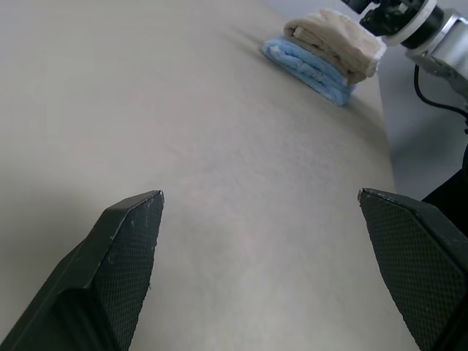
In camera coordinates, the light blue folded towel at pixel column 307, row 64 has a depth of 0.425 meters.
